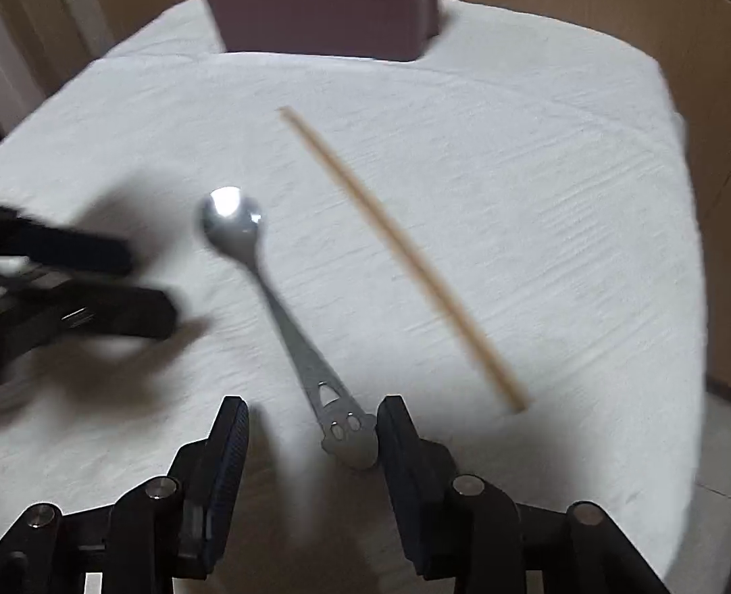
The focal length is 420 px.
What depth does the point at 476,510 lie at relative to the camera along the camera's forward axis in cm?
7.2

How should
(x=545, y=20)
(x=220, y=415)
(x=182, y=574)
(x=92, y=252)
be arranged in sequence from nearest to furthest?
1. (x=182, y=574)
2. (x=220, y=415)
3. (x=92, y=252)
4. (x=545, y=20)

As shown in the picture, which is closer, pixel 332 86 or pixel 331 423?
pixel 331 423

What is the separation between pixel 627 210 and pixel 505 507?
157 mm

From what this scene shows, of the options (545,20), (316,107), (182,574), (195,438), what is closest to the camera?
(182,574)

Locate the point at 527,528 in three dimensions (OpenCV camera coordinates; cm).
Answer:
(3.5, 4.7, 7.2)

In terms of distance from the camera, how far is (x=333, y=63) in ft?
0.856

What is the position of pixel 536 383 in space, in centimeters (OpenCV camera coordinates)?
(5.8, 2.8, 12.8)

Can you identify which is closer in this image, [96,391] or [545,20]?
[96,391]

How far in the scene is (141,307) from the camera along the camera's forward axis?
11.9 cm

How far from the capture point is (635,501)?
0.330 ft

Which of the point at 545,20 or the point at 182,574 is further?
the point at 545,20

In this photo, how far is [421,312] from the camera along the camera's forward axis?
0.147 metres

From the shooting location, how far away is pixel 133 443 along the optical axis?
0.125 meters

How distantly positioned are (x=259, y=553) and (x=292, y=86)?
26.0cm

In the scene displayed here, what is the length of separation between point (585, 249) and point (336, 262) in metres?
0.104

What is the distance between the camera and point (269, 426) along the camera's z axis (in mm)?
128

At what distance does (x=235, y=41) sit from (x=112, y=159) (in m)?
0.147

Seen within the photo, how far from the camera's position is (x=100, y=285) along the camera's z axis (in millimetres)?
108

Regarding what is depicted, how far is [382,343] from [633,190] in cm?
15.0

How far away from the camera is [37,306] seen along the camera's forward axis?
0.086 metres

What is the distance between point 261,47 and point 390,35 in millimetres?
111

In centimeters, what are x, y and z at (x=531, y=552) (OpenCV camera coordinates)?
(3.5, 5.0, 6.7)
